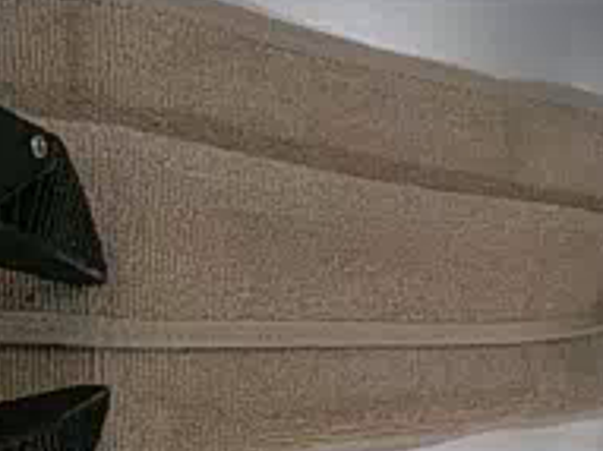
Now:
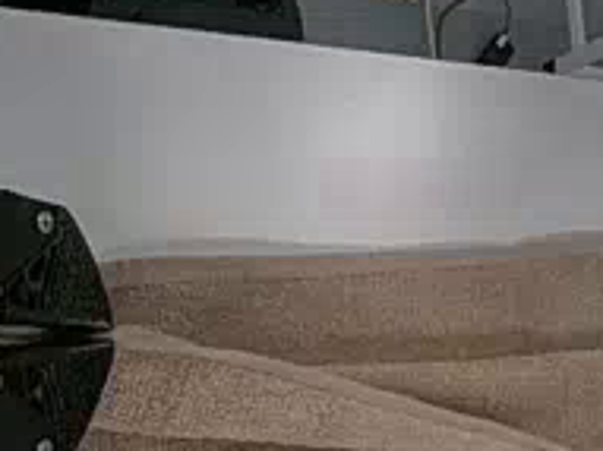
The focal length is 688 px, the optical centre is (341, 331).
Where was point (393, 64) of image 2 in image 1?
out of view
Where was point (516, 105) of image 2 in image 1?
out of view
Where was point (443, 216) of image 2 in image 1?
[416, 24]
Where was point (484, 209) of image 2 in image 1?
[461, 31]
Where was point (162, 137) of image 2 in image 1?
out of view
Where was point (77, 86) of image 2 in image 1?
out of view
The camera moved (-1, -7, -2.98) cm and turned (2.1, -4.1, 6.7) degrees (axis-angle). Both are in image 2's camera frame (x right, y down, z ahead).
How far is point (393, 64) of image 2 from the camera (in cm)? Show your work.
Match in image 1: out of view, so can't triangulate
Depth ≈ 31.5 cm
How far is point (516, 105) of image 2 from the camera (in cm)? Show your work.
Match in image 1: out of view, so can't triangulate
Depth ≈ 35.4 cm
